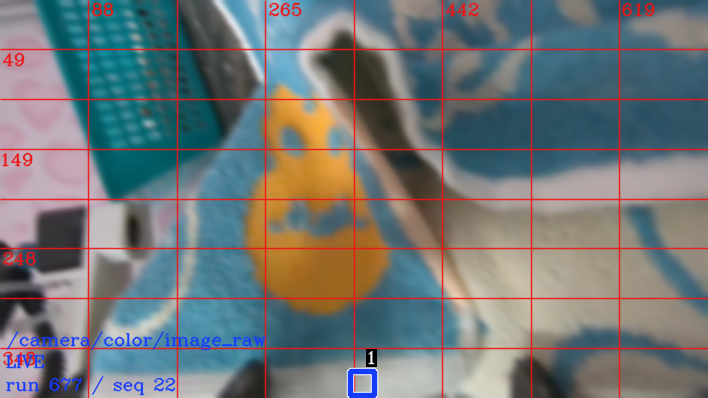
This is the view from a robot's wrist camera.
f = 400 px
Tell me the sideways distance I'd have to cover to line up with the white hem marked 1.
Left by 0.005 metres

